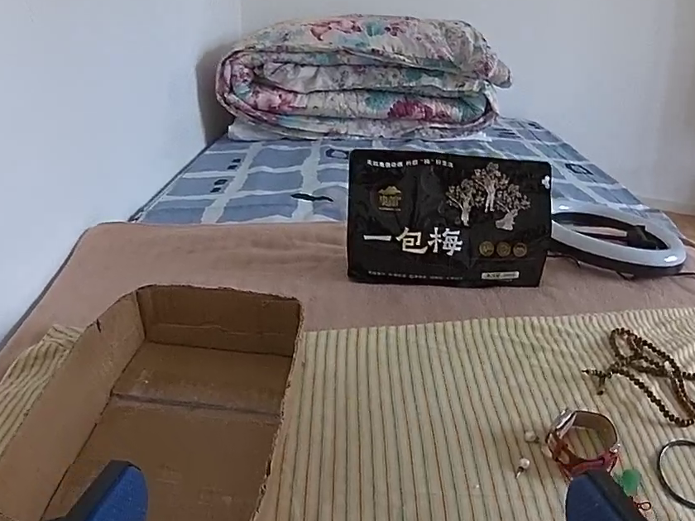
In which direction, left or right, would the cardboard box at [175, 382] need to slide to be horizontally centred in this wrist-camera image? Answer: Right
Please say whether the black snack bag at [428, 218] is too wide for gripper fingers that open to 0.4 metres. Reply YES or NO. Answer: NO
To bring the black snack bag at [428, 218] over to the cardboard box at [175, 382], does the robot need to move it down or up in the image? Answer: Down
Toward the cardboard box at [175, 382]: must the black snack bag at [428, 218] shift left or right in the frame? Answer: Left
